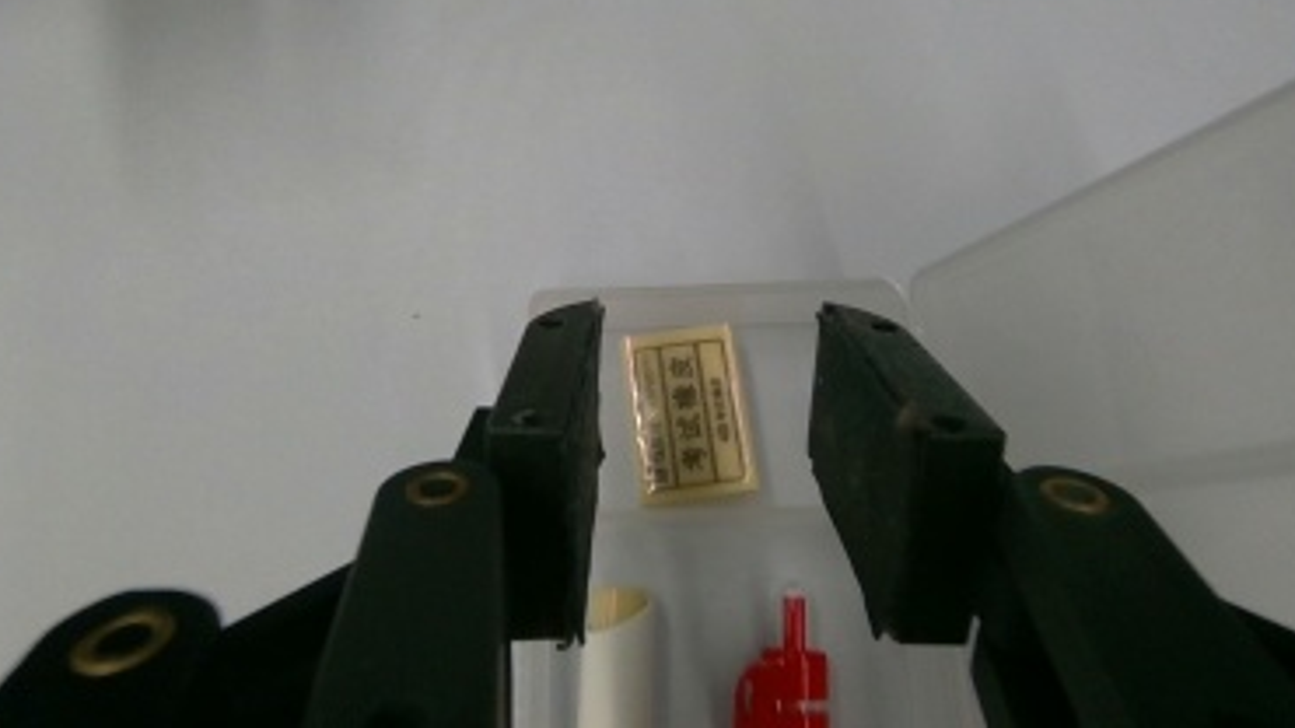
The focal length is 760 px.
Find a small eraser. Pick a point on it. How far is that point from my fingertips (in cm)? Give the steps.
Where the fingertips would meet: pixel (692, 352), depth ≈ 11.2 cm
Small eraser: pixel (691, 414), depth ≈ 14.1 cm
Forward = object depth - fingertip depth = 14.1 - 11.2 = 2.9 cm
Right of the fingertips ≈ 0.2 cm
Down from the fingertips ≈ 1.3 cm
Distance = √(forward² + right² + down²) = √(2.9² + 0.2² + 1.3²) = 3.2 cm
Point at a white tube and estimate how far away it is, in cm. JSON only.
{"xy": [621, 659], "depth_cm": 13.1}
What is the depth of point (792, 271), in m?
0.166
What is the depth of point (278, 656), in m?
0.062
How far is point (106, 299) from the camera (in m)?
0.171
